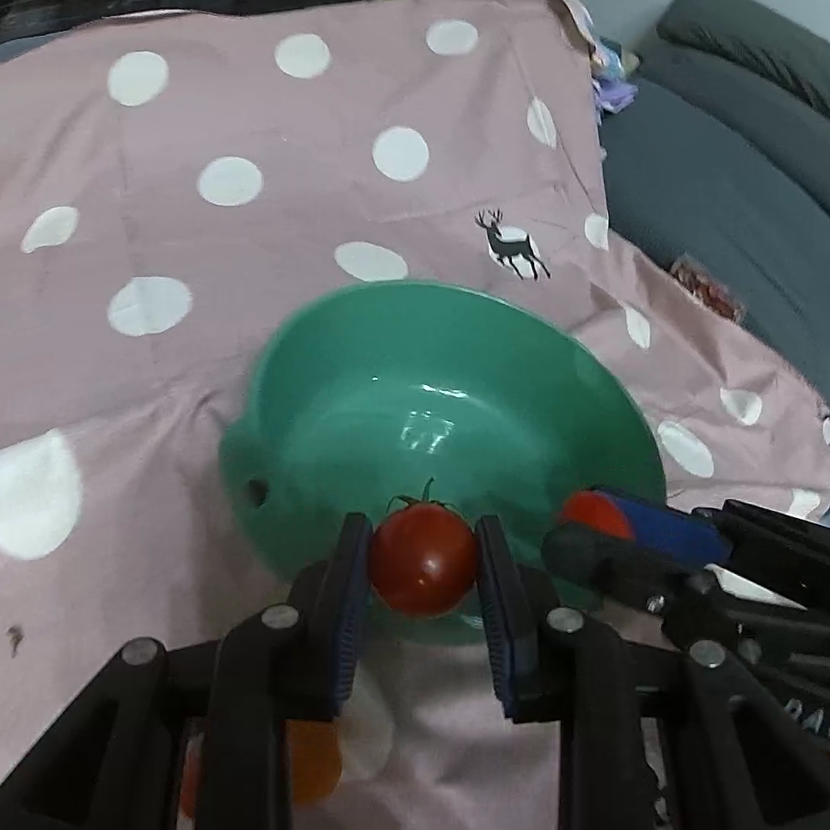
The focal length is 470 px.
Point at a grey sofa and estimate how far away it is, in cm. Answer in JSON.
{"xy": [773, 178], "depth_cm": 57.6}
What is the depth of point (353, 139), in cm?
48.0
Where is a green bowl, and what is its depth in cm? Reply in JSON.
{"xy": [350, 386], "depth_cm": 28.6}
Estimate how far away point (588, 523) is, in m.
0.15
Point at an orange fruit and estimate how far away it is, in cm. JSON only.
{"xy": [312, 762], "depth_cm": 13.1}
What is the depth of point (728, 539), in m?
0.14
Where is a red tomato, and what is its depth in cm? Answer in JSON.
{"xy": [423, 562], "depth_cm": 10.5}
